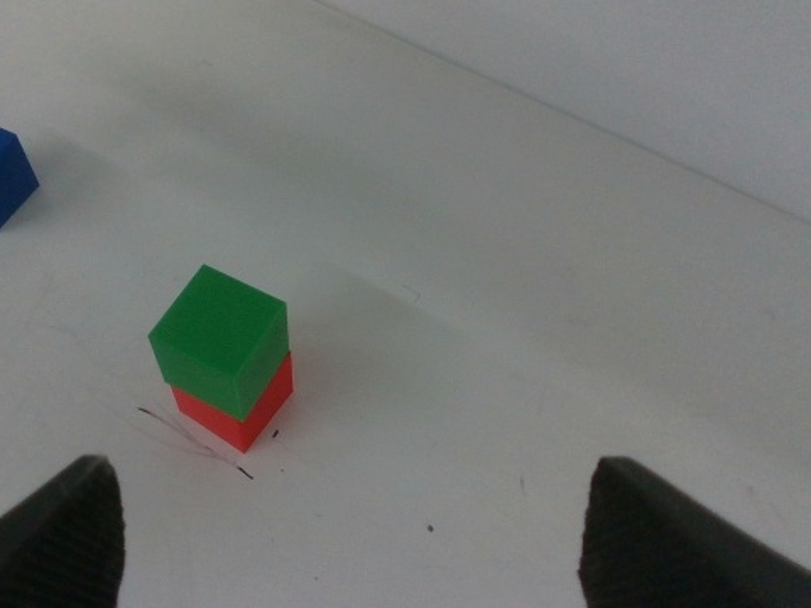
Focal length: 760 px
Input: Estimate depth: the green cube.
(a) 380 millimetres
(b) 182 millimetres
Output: (a)
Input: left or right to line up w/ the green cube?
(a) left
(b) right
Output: (a)
